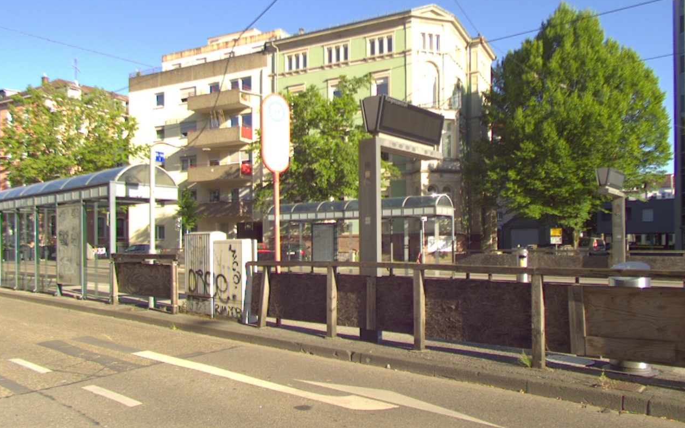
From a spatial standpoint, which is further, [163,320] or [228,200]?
[228,200]

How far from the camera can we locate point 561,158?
28730 mm

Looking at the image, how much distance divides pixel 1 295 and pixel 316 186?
2082 cm

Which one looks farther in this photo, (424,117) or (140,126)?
(140,126)

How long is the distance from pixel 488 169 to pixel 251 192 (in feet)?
59.9

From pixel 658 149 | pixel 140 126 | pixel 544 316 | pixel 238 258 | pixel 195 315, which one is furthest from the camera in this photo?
pixel 140 126

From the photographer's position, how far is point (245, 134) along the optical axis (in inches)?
1613

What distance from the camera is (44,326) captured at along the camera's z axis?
30.8 feet

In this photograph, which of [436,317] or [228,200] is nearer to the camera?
[436,317]

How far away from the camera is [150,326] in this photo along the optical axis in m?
9.15

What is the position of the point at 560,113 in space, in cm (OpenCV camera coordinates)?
(1143, -512, 2873)

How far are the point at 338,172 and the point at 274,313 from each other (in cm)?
2480

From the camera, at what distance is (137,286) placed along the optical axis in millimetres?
10632

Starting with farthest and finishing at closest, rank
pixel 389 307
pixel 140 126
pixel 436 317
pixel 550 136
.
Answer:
1. pixel 140 126
2. pixel 550 136
3. pixel 389 307
4. pixel 436 317

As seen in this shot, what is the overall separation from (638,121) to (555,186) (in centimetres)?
616

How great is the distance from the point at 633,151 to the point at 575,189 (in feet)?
11.1

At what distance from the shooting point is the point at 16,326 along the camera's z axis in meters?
9.27

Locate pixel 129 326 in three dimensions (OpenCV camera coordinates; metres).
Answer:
(-3.66, 1.89, 9.19)

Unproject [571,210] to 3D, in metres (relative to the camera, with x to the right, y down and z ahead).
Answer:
(12.93, -0.18, 30.89)

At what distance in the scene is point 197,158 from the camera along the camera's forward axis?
44044 mm

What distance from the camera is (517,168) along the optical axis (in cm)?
3056

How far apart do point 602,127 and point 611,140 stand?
237 centimetres

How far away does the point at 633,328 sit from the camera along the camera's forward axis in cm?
498
